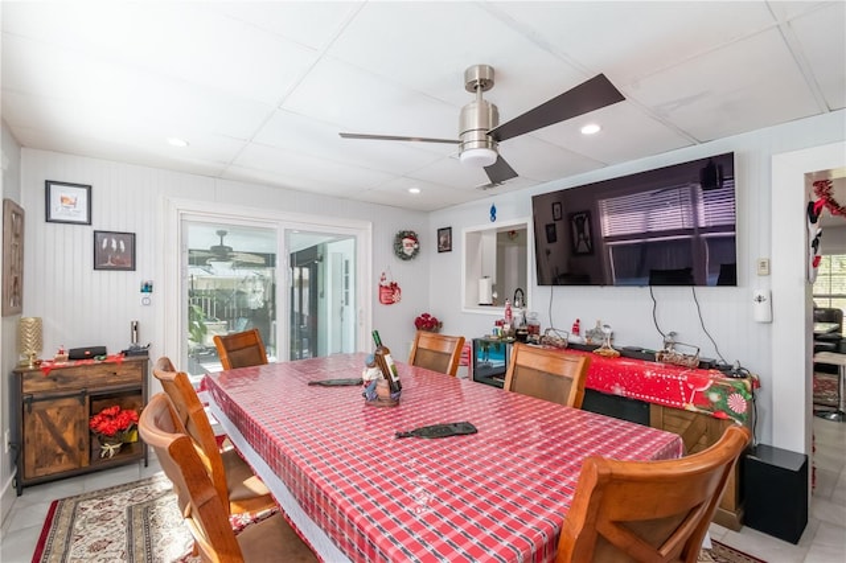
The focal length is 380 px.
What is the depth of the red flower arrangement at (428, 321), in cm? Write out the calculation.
Edge pixels: (414, 320), (442, 324)
Real size ≈ 36.5 cm
Size in the image = √((442 − 414)² + (324 − 320)²) = 28 px
Depth = focal length × real size / size in the image = 380 × 36.5 / 28 = 495.4 cm
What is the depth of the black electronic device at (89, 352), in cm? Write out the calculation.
Edge pixels: (68, 354), (107, 351)
Real size ≈ 29.8 cm
Size in the image = √((107 − 68)² + (354 − 351)²) = 39 px
Depth = focal length × real size / size in the image = 380 × 29.8 / 39 = 290.4 cm
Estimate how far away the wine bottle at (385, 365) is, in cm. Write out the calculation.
Edge pixels: (372, 331), (398, 393)
Real size ≈ 29.5 cm
Size in the image = √((398 − 372)² + (393 − 331)²) = 67 px
Depth = focal length × real size / size in the image = 380 × 29.5 / 67 = 167.3 cm
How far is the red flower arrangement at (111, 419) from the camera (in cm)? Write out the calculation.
Edge pixels: (90, 430), (136, 411)
Real size ≈ 37.7 cm
Size in the image = √((136 − 90)² + (430 − 411)²) = 50 px
Depth = focal length × real size / size in the image = 380 × 37.7 / 50 = 286.5 cm
